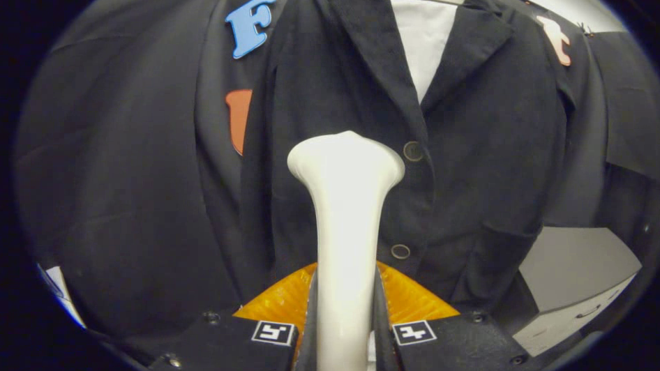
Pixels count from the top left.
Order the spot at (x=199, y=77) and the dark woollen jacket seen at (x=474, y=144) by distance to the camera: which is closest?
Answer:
dark woollen jacket seen at (x=474, y=144)
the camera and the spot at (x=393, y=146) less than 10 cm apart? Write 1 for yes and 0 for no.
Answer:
0
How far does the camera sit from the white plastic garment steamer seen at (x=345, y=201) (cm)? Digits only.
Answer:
13.0
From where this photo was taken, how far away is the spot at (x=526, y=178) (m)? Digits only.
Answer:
0.186
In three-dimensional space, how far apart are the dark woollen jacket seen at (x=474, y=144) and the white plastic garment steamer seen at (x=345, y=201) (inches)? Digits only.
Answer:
6.6
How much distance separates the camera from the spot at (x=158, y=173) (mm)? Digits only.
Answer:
645
